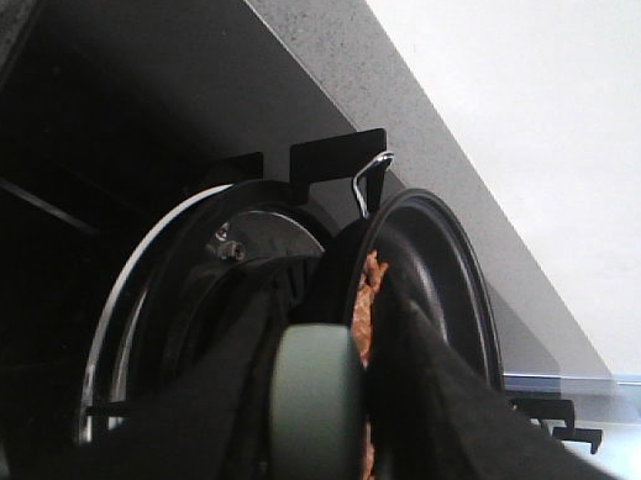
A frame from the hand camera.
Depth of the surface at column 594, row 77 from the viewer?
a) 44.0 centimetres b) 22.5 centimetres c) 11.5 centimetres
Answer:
a)
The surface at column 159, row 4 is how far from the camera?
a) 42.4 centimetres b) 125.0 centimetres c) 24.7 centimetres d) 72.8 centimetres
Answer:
c)
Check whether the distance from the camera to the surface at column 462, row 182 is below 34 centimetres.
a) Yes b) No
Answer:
b)
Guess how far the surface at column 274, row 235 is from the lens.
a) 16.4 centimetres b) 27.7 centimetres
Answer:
b)
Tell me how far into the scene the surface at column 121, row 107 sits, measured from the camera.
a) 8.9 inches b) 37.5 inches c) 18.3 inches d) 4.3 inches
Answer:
a)
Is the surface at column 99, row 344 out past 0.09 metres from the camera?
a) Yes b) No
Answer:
a)
